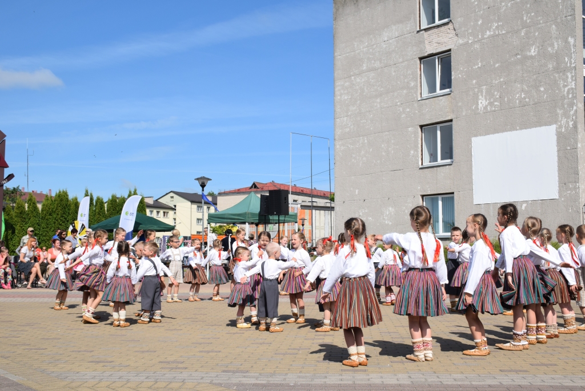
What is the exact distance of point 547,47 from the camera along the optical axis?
18156mm

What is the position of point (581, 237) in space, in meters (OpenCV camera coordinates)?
(4.79, 0.69, 9.58)

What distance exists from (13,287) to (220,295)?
28.5ft

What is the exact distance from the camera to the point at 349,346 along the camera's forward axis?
705 cm

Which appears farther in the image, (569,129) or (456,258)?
(569,129)

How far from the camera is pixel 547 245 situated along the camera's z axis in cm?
910

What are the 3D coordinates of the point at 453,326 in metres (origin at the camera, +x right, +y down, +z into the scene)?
(2.92, 2.36, 10.45)

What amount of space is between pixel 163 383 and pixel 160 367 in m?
0.99

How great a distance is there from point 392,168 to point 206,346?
15057mm

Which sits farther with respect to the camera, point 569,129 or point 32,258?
point 32,258

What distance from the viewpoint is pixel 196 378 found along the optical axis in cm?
630

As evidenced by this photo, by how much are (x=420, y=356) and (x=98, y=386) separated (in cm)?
382

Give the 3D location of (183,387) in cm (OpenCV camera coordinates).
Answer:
(-112, 195, 589)

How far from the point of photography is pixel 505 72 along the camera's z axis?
19219 mm

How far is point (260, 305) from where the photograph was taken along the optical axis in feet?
33.2

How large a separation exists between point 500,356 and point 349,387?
269 cm

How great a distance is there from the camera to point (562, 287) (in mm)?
8906

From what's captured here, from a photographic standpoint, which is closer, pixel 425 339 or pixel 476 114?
pixel 425 339

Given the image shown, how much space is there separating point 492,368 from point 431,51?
16496 millimetres

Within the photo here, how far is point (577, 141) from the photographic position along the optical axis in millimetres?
17375

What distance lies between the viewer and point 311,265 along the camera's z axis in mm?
10945

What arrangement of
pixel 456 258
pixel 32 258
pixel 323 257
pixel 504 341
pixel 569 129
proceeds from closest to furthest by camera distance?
pixel 504 341 → pixel 323 257 → pixel 456 258 → pixel 569 129 → pixel 32 258

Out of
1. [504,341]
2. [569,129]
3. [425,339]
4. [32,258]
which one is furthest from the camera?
[32,258]
